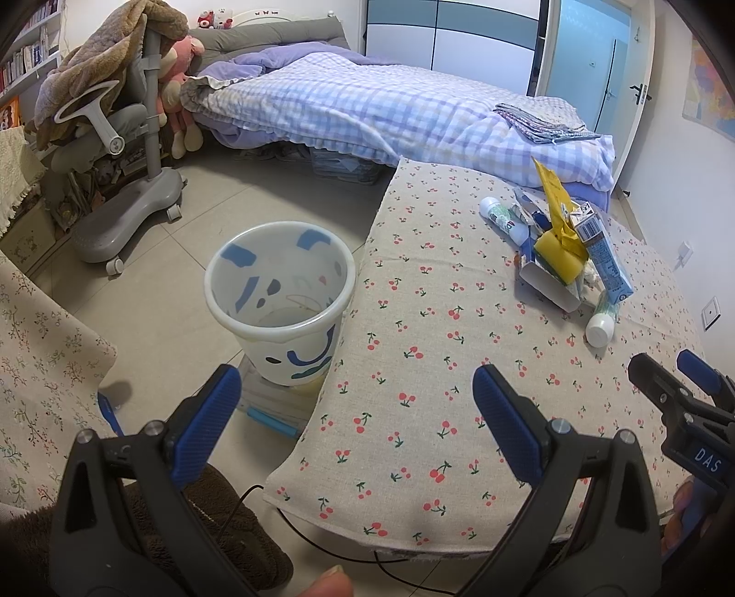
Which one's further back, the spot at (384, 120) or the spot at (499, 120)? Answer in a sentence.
I'd go with the spot at (384, 120).

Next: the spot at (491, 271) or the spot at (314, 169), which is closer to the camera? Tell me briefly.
The spot at (491, 271), it seems.

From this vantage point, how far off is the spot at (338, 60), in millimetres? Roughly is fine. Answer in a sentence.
I'd say 1083 mm.

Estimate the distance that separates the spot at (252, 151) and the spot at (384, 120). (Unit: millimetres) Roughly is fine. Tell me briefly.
roughly 857 mm

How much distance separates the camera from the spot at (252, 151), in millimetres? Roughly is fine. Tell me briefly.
1201 mm, roughly.

